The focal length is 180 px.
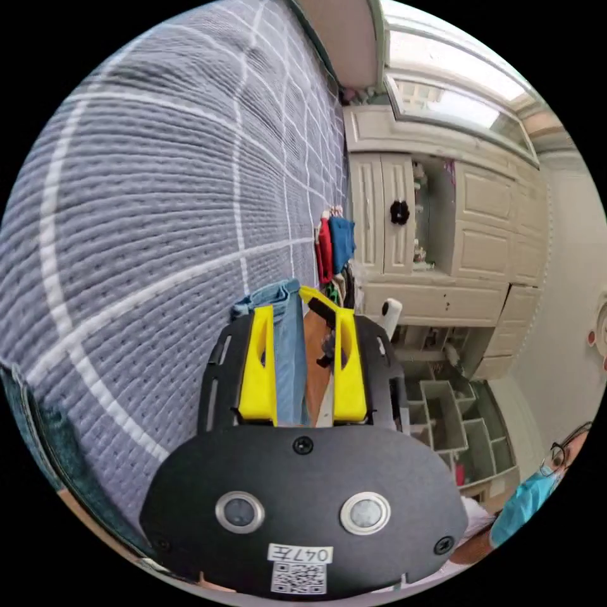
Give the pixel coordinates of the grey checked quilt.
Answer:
[158, 190]

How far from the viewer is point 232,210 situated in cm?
20.9

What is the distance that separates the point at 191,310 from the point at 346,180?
68.43 inches

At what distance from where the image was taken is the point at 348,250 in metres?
0.861

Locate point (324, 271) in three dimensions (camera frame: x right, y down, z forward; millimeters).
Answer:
(83, -158, 752)

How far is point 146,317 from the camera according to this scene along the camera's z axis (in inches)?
4.50

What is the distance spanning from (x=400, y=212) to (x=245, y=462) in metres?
1.772

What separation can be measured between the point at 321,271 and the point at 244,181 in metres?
0.540

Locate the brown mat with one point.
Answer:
(314, 367)

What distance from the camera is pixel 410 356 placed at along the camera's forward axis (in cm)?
260.9

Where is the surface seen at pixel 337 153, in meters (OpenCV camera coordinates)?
(0.242, -1.165, 1.025)

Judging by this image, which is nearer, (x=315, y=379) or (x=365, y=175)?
(x=315, y=379)

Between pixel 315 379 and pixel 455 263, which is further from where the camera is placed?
pixel 455 263

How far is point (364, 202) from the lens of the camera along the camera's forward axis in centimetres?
141.9

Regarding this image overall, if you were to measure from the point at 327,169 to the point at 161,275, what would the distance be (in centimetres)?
104.1

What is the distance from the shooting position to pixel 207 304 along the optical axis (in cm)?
18.6

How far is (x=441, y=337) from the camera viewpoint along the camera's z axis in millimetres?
2385

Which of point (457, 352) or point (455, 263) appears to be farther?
point (457, 352)

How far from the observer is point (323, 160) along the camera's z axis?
712 millimetres
